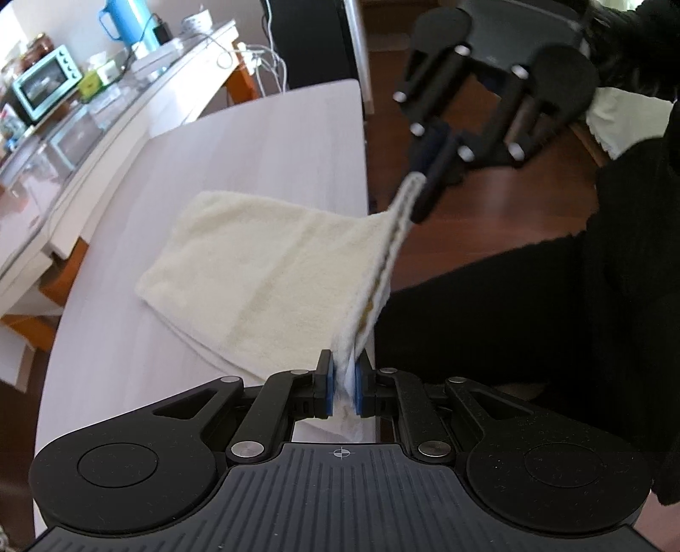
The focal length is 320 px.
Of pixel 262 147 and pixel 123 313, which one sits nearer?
pixel 123 313

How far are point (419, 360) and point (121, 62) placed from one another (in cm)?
124.1

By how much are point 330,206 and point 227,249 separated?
101 millimetres

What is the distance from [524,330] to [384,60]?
7.857 feet

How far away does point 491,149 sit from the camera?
132mm

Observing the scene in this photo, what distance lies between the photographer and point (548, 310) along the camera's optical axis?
313 mm

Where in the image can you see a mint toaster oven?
(46,83)

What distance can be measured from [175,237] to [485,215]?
1.078 metres

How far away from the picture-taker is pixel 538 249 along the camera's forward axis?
13.86 inches

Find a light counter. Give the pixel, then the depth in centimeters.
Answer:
(106, 128), 36.8 centimeters

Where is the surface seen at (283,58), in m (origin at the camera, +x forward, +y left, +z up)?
(0.962, 0.214, 0.826)

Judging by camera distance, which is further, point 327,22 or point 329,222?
point 327,22

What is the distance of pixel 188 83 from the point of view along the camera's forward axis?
22.59 inches

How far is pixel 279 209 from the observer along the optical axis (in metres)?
0.281

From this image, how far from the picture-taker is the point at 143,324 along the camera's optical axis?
25.3 centimetres

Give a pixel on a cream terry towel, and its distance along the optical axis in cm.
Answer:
(264, 272), 24.8 cm

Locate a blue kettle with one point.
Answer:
(129,19)

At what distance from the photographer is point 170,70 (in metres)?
0.489

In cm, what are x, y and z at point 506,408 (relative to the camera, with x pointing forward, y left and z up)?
(7.4, -4.6, -3.5)

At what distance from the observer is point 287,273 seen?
0.242 metres

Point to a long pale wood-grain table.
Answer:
(128,339)

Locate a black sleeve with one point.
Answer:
(629, 296)

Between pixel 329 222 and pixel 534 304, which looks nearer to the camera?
pixel 329 222
